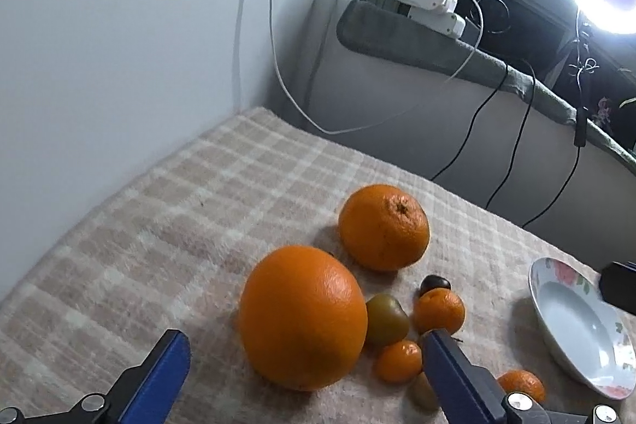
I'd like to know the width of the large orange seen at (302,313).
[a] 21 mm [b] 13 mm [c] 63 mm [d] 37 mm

[c] 63 mm

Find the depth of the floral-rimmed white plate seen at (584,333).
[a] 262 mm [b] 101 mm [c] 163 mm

[a] 262 mm

